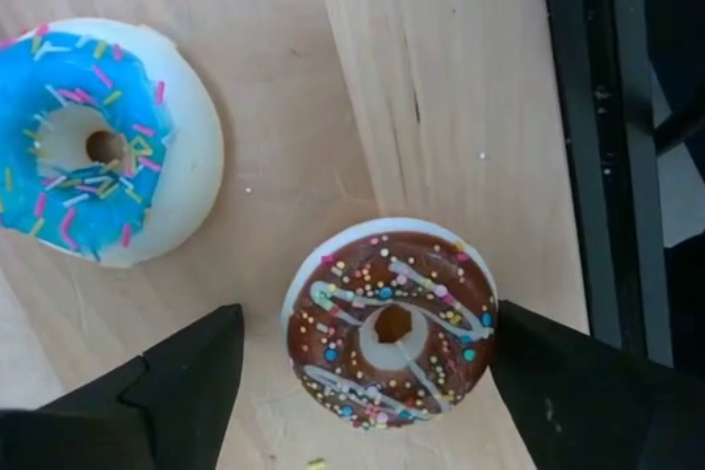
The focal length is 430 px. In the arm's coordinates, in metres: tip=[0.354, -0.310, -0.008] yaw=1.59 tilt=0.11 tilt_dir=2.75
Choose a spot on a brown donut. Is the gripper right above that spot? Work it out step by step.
Brown donut: at (393, 317)
Spot straight below the gripper: (358, 312)
Offset right in the picture: about 0.006 m
Offset up in the picture: about 0.005 m
Picture right, in the arm's axes = (cos(yaw), sin(yaw)) = (cos(1.59), sin(1.59)) = (-0.019, 1.000)
Picture up, in the arm's axes = (-sin(yaw), cos(yaw)) = (-1.000, -0.019)
Move = offset right * picture right + offset up * picture up = 0.006 * (-0.019, 1.000) + 0.005 * (-1.000, -0.019) = (-0.005, 0.006) m
Goal = tip + move = (0.354, -0.310) + (-0.005, 0.006) = (0.349, -0.304) m
Length of the move = sqrt((-0.005)^2 + 0.006^2) = 0.008 m
Lined up (within 0.02 m)? 0.008 < 0.02, so yes
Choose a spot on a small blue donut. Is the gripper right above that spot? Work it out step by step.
Small blue donut: at (58, 70)
Spot straight below the gripper: (358, 312)
Offset right in the picture: about -0.057 m
Offset up in the picture: about 0.056 m
Picture right, in the arm's axes = (cos(yaw), sin(yaw)) = (cos(1.59), sin(1.59)) = (-0.019, 1.000)
Picture up, in the arm's axes = (-sin(yaw), cos(yaw)) = (-1.000, -0.019)
Move = offset right * picture right + offset up * picture up = -0.057 * (-0.019, 1.000) + 0.056 * (-1.000, -0.019) = (-0.055, -0.058) m
Goal = tip + move = (0.354, -0.310) + (-0.055, -0.058) = (0.299, -0.368) m
Length of the move = sqrt((-0.055)^2 + (-0.058)^2) = 0.080 m
Lined up (within 0.02 m)? 0.080 >= 0.02, so no
